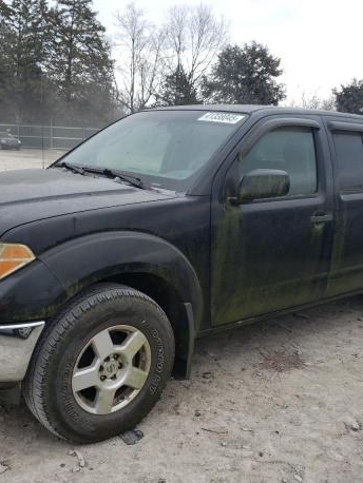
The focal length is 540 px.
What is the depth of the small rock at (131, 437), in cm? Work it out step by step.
Opposite edges: (123, 442), (142, 431)
True size ≈ 11.8 cm
Size in pixels = √((142 − 123)² + (442 − 431)²) = 22 px
Depth = focal length × true size ÷ size in pixels = 540 × 11.8 ÷ 22 = 289.6 cm
